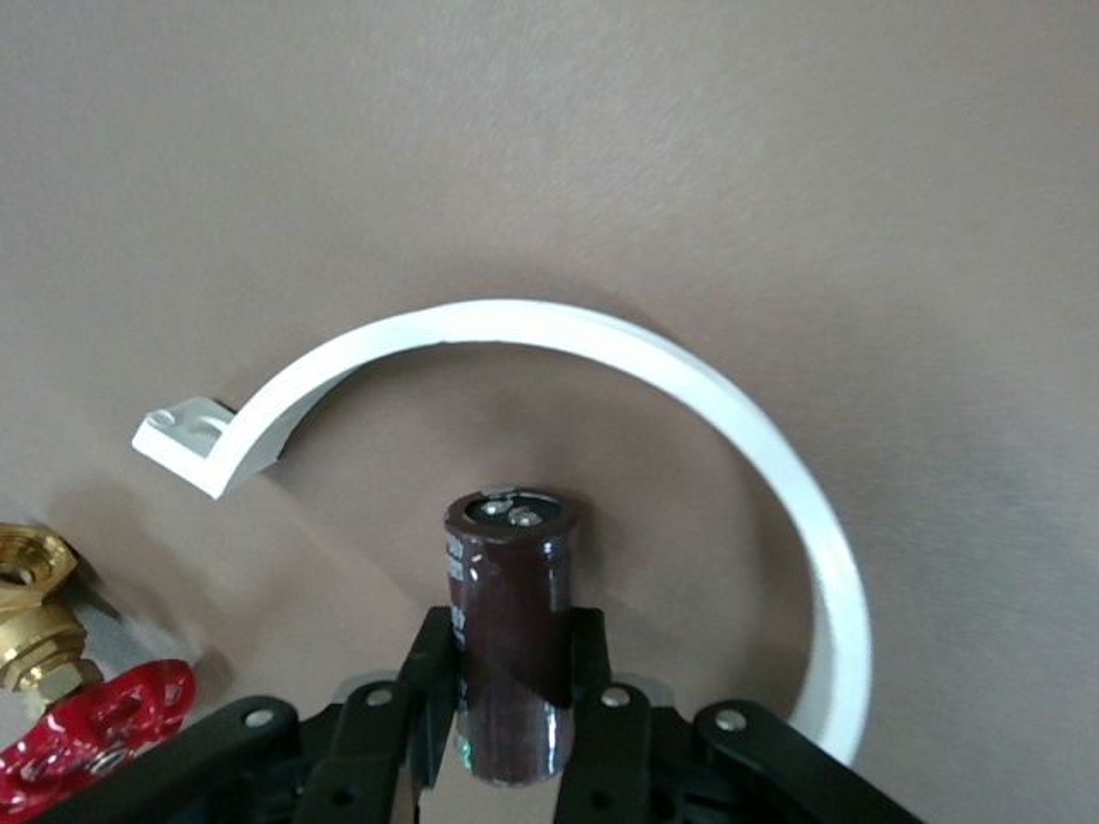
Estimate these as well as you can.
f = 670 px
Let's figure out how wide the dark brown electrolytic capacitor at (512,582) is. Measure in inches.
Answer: 1.0 in
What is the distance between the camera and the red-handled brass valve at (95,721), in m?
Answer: 0.161 m
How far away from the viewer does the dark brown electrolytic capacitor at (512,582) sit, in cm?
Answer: 13.6 cm
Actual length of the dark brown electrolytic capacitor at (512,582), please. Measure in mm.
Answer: 65 mm
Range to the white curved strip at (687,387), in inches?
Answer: 5.3 in
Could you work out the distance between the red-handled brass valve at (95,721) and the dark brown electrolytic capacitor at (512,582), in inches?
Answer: 4.5 in
